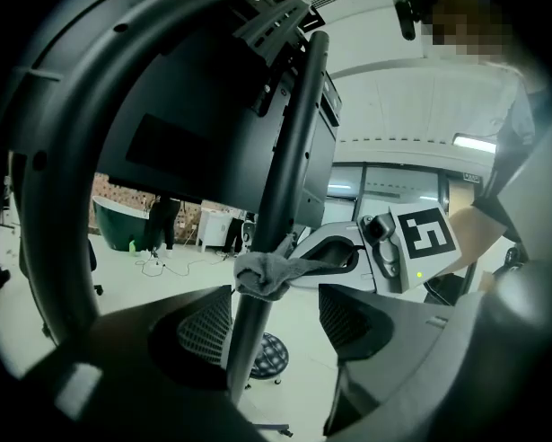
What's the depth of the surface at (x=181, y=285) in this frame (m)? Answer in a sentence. The distance between the camera and the surface at (x=181, y=285) comes out to 1.29m.
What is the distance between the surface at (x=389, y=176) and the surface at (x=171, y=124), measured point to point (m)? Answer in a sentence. As the crow flies, the surface at (x=389, y=176) to the surface at (x=171, y=124) is 3.51m.
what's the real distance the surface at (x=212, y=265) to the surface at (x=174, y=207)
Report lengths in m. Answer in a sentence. A string stretched from the surface at (x=212, y=265) to the surface at (x=174, y=207) would measure 1.06m.
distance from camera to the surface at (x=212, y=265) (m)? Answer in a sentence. The distance from the camera to the surface at (x=212, y=265) is 2.01m.
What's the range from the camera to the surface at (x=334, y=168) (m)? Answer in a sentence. The range from the camera to the surface at (x=334, y=168) is 3.23m.
